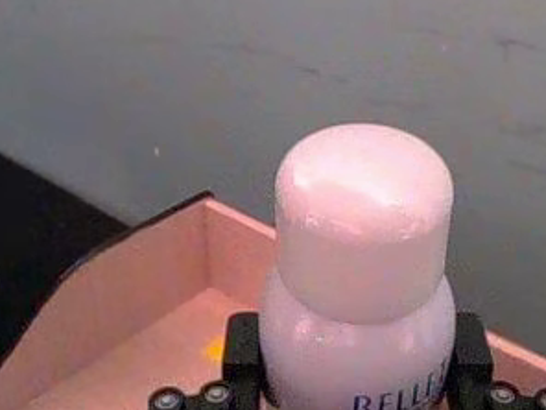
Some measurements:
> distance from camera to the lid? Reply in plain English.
12.7 centimeters, roughly.
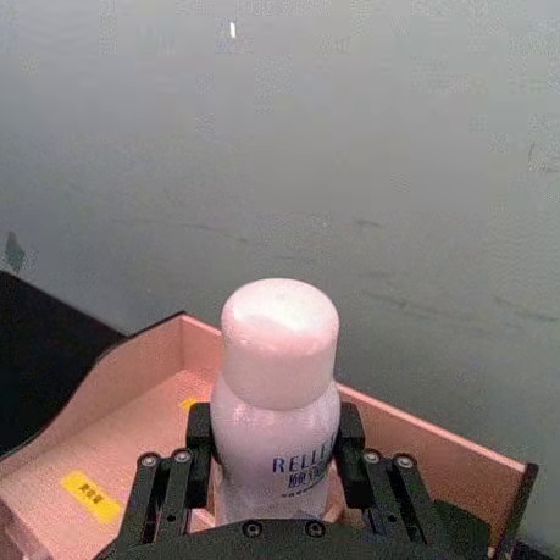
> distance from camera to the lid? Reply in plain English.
12.6 centimeters, roughly.
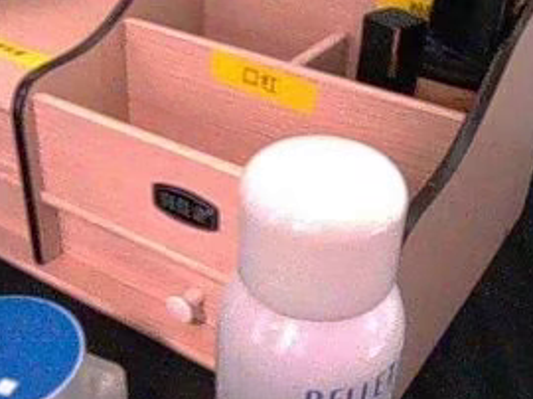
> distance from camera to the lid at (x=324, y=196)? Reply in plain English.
15.5 centimeters, roughly.
